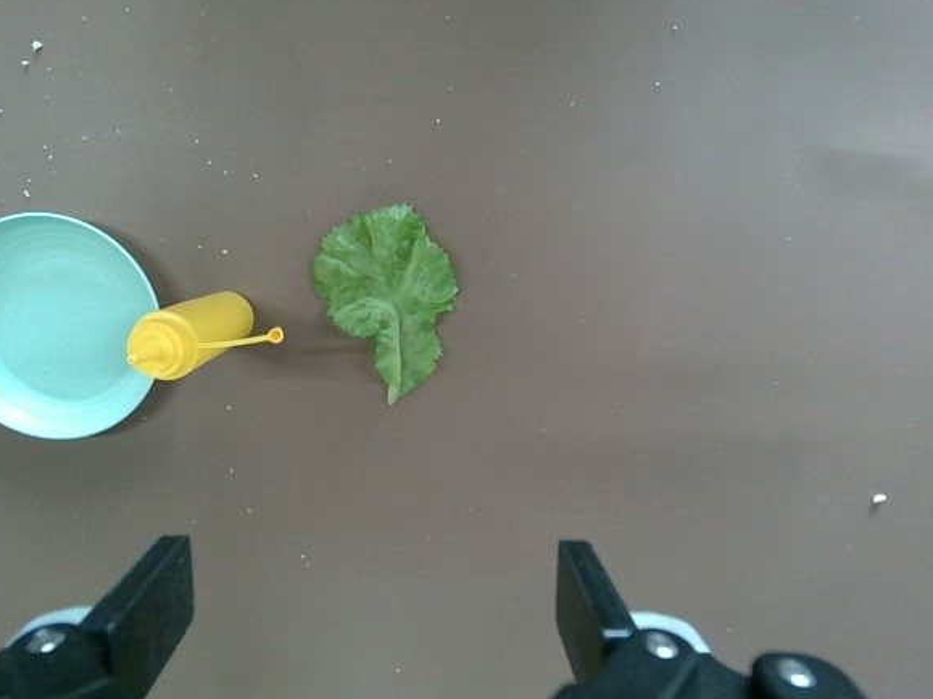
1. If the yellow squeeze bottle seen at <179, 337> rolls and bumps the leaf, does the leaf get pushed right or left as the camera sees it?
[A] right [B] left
A
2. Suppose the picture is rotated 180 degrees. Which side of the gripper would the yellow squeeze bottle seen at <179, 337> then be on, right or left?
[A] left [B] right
B
